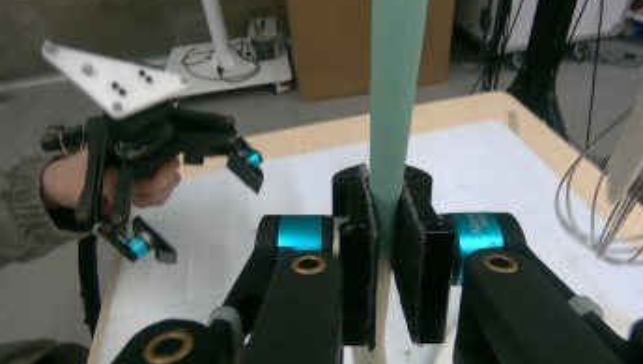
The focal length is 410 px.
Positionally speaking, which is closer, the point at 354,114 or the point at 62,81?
the point at 354,114

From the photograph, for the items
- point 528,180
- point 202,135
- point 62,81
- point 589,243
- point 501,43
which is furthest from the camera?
point 62,81

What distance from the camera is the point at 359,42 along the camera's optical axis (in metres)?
1.820

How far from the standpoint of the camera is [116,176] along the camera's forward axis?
1.021ft

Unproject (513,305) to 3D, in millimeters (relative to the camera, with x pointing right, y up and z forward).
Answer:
(28, -18, 59)

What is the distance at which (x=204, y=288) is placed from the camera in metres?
0.401

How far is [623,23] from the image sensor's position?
2.144m

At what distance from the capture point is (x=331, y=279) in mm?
66

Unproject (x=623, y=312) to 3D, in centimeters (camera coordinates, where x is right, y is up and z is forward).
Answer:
(25.6, -11.1, 33.2)

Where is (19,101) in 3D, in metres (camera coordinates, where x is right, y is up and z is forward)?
(-1.637, 0.437, 2.256)

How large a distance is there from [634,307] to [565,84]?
1914 mm

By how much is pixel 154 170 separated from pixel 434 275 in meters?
0.308

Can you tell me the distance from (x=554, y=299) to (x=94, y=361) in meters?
0.399

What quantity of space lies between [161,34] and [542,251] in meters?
2.469

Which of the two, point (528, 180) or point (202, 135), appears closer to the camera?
point (202, 135)

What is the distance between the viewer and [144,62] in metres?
2.456

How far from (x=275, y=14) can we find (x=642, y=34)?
2.074 metres

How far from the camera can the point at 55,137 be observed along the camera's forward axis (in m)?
1.626

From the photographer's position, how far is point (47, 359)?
0.486 m

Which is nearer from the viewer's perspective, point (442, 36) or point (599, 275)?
point (599, 275)

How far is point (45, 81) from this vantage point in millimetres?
2426

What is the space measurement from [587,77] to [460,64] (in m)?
0.613

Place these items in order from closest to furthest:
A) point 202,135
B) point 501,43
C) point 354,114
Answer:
1. point 202,135
2. point 501,43
3. point 354,114
